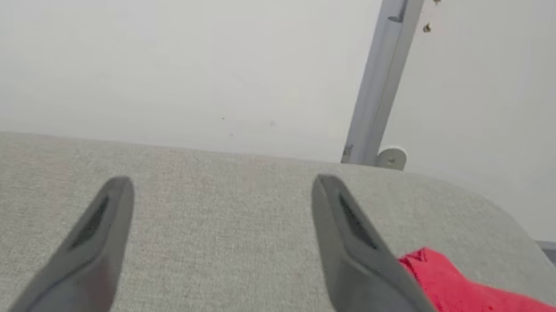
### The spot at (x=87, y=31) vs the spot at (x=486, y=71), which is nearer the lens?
spot at (x=87, y=31)

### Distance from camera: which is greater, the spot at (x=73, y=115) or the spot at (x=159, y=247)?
spot at (x=73, y=115)

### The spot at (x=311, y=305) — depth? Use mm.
289

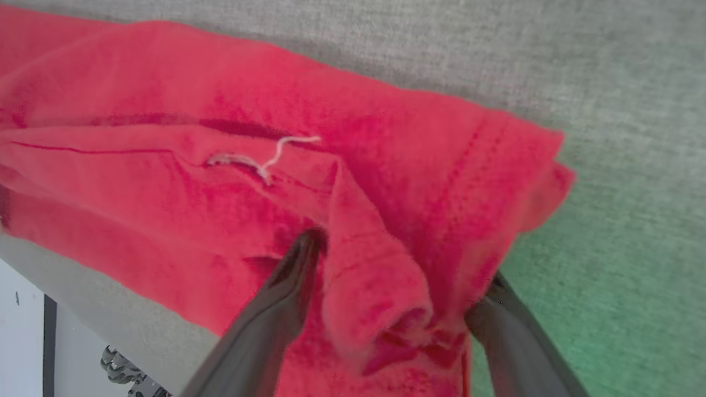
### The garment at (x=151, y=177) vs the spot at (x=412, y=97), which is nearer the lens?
spot at (x=412, y=97)

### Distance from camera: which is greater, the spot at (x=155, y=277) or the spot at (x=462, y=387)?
spot at (x=155, y=277)

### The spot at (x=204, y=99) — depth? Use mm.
112

